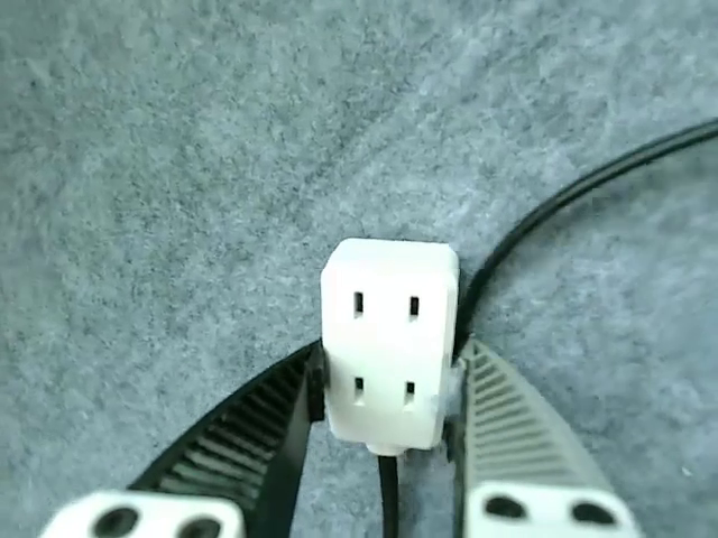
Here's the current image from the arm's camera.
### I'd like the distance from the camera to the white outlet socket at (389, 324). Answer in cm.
11.1

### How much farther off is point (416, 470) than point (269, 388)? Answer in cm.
3.9

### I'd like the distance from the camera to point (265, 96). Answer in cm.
12.2

